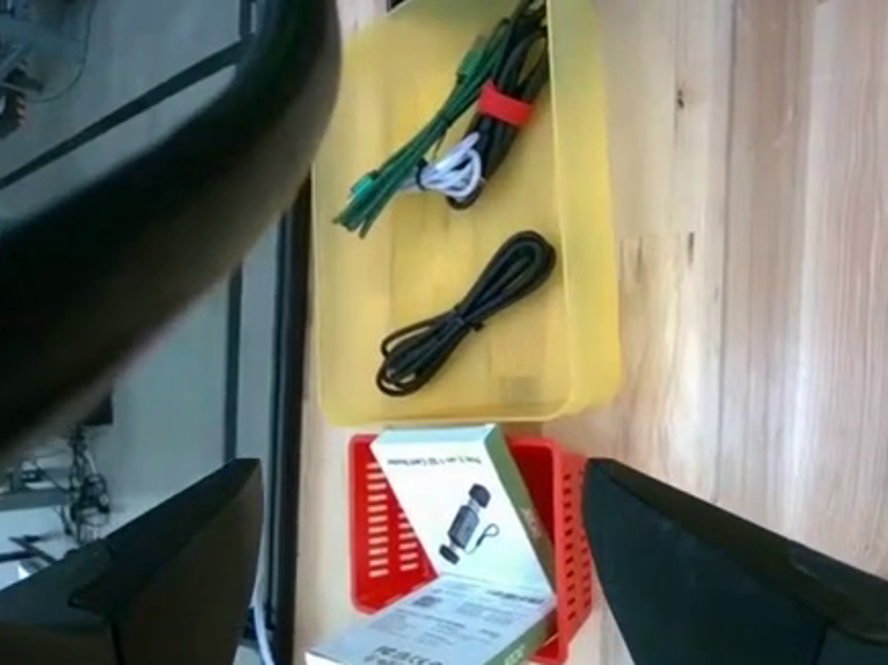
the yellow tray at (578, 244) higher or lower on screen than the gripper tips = Higher.
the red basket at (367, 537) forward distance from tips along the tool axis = 0.274 meters.
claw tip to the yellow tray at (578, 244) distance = 0.252 meters.
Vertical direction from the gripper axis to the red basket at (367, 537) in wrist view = Down.
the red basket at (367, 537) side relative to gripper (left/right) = Left.
